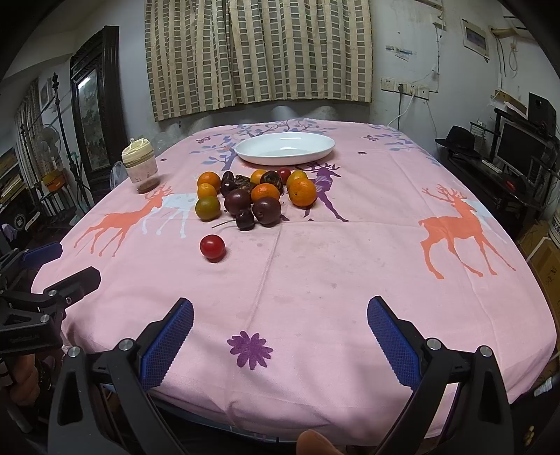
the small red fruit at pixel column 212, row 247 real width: 0.029 meters
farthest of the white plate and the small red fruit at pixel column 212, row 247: The white plate
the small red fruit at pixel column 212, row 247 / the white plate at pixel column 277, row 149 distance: 0.417 meters
